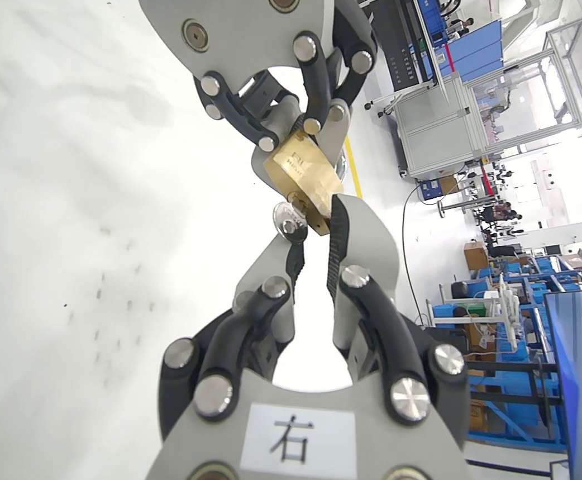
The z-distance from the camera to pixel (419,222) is 3.1 m.
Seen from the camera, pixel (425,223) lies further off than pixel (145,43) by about 3.1 m.
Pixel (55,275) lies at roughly 0.2 m from the camera.
